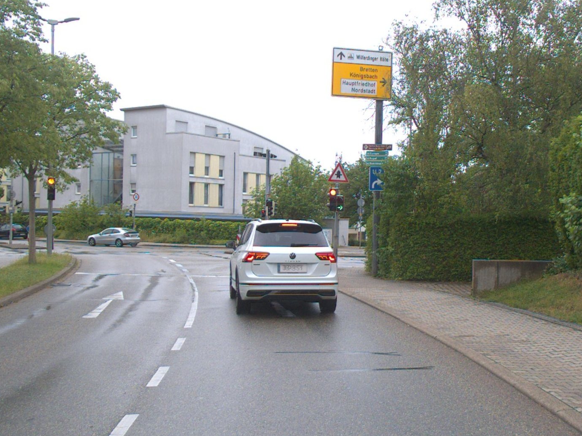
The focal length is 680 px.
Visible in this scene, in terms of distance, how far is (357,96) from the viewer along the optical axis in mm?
21990

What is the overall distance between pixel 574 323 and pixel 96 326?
23.9ft

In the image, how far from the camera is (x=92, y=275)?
68.8ft

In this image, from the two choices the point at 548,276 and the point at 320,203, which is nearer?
the point at 548,276

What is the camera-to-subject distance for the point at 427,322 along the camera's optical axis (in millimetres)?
10862

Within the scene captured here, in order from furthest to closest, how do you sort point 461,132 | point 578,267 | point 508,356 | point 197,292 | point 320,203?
point 320,203
point 461,132
point 197,292
point 578,267
point 508,356

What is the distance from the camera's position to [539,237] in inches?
730

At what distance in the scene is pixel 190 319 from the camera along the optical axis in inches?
468

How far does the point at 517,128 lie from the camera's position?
1788 cm

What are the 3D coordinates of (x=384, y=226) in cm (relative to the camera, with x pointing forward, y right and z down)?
(2147, 297, 25)

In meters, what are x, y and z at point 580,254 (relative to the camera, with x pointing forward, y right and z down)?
(12.50, 5.45, 0.66)

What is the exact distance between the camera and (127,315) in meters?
12.3

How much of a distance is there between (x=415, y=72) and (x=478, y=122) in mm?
2163

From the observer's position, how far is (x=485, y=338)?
926 cm

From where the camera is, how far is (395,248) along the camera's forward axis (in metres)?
20.2

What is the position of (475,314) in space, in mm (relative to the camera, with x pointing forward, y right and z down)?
(11566, 3177, 1588)

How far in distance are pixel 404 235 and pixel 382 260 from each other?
1610mm

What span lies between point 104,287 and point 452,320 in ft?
32.3

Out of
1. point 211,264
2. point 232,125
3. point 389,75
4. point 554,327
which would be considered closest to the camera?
point 554,327

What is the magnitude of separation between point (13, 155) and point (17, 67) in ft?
7.32

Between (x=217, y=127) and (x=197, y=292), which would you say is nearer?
(x=197, y=292)

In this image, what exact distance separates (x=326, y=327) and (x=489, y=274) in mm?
4883

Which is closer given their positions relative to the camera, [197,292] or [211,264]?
[197,292]
